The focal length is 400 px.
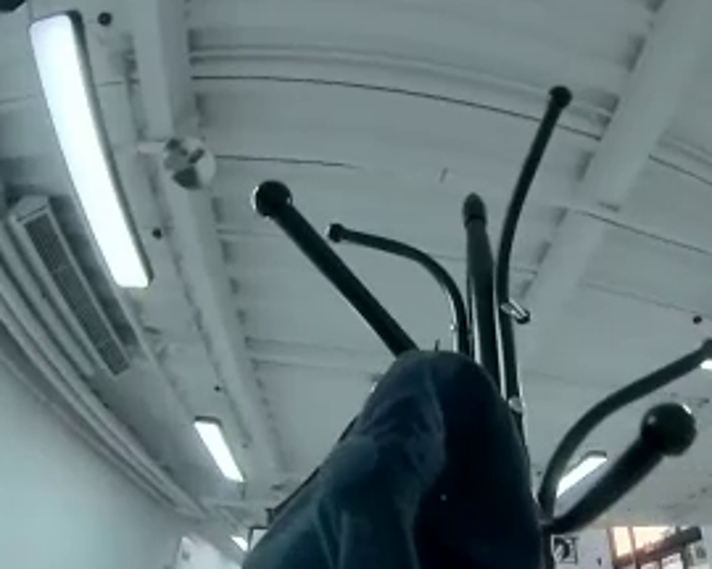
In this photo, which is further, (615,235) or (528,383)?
(528,383)

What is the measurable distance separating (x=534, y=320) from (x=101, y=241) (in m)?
2.115

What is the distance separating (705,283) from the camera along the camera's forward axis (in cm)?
175.6

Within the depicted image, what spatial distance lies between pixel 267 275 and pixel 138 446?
2317 millimetres

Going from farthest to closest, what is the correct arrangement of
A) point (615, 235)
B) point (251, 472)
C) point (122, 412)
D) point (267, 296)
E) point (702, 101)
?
point (251, 472) > point (122, 412) > point (267, 296) > point (615, 235) > point (702, 101)

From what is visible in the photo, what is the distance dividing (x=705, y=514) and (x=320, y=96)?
207.38 inches

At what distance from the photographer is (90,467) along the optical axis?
124.01 inches

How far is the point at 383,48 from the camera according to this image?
1438mm

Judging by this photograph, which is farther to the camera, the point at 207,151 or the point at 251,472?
the point at 251,472

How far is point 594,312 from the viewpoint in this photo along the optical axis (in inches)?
80.93

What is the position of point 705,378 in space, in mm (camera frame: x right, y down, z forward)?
(2566, 551, 2224)

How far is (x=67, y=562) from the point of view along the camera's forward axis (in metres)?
2.570

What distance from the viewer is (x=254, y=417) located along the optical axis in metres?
2.990

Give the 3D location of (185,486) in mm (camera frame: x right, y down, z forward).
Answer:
(-2011, 2167, 4034)

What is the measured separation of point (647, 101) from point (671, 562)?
17.011ft

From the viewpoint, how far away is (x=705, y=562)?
2824mm

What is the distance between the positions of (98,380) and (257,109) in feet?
8.343

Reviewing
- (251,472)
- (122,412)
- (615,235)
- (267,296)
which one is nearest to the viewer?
(615,235)

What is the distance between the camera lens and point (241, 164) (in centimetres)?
182.4

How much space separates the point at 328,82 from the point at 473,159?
0.648 metres

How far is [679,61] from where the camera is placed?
1.058 metres

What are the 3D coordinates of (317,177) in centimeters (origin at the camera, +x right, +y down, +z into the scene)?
(-17.1, -47.3, 182.2)

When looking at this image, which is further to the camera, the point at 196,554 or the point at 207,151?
the point at 196,554
